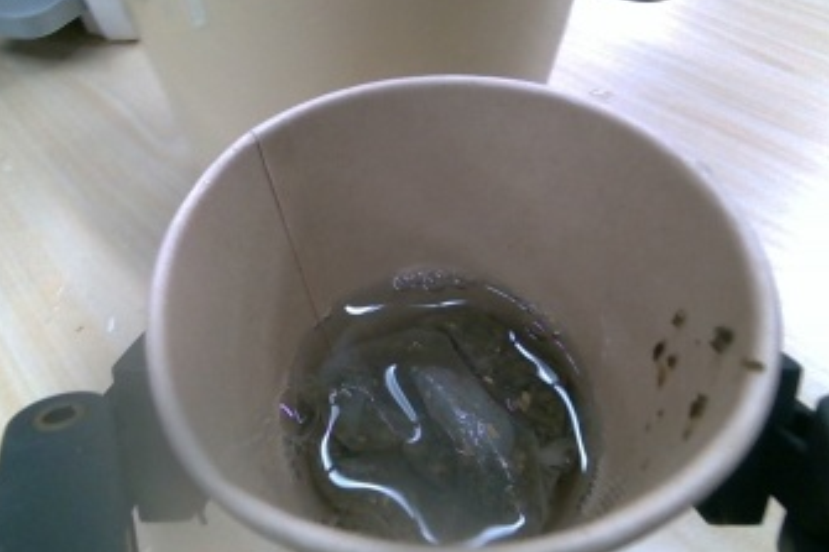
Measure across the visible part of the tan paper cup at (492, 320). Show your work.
True size ≈ 7.6 cm
Edges: (152, 315), (778, 325)
Size in the image = √((778 - 152)² + (325 - 315)²) = 626 px
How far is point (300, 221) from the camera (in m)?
0.108
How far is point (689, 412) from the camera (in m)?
0.072
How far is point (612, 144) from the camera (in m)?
0.087
